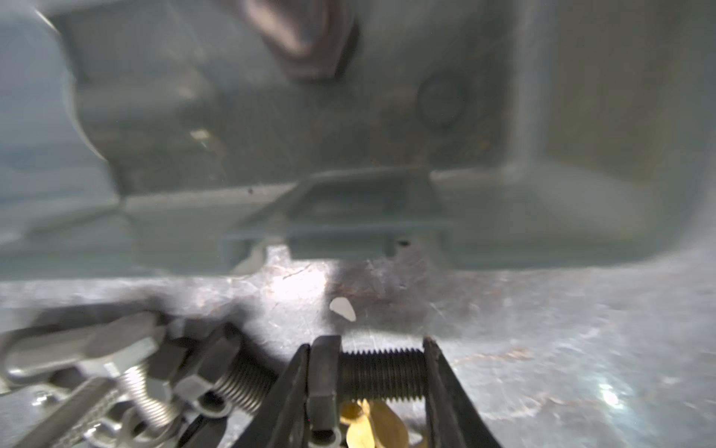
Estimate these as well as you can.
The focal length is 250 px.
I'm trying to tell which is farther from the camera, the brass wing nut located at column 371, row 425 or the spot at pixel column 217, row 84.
The brass wing nut located at column 371, row 425.
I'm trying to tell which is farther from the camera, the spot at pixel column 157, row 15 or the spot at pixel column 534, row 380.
The spot at pixel column 534, row 380.
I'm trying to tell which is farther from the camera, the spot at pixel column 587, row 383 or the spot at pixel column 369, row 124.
The spot at pixel column 587, row 383.
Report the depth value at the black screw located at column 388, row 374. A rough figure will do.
Roughly 89 millimetres.
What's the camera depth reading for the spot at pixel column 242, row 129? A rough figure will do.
Roughly 86 millimetres.
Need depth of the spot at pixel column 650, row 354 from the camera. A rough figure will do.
Roughly 98 millimetres.
